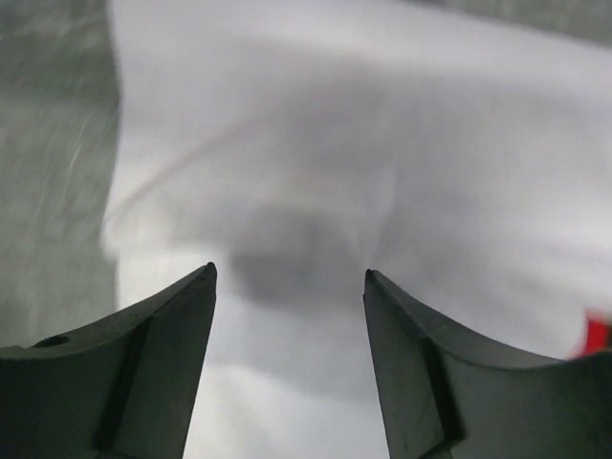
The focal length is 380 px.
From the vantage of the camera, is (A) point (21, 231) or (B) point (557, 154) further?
(A) point (21, 231)

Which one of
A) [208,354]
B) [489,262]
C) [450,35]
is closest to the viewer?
[450,35]

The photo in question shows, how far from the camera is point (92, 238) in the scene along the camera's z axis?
175mm

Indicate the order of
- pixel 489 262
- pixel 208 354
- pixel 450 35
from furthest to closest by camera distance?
pixel 208 354 → pixel 489 262 → pixel 450 35

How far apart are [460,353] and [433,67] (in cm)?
11.9

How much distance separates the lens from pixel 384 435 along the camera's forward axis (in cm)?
19.2

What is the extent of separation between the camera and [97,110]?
16.0 cm

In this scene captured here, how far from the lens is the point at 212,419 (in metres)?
0.197

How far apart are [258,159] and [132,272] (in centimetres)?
8.2

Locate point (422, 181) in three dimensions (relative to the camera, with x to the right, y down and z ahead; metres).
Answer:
(0.050, -0.021, 0.158)

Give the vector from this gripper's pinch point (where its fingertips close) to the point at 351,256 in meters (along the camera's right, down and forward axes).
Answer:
(0.027, -0.007, 0.019)

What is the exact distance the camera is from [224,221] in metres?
0.168

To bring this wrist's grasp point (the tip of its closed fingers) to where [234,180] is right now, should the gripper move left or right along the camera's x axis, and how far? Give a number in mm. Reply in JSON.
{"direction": "left", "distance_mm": 25}

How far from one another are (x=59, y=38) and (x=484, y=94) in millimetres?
175

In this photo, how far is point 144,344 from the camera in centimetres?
8.6

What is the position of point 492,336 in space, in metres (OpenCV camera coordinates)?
(0.088, 0.049, 0.173)

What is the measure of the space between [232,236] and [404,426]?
0.108 metres

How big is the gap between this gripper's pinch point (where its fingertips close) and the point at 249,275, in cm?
3.2

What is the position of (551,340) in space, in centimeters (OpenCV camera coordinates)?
(11.5, 5.1, 17.2)

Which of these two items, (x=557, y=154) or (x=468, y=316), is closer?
(x=557, y=154)

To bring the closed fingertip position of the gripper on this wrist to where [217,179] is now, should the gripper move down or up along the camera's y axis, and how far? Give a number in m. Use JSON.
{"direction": "up", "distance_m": 0.041}

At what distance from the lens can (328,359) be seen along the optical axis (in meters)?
0.182

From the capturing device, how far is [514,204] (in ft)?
0.516

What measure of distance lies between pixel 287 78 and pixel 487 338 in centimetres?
12.0

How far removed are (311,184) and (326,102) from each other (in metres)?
0.034

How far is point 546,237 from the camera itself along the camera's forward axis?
160 millimetres
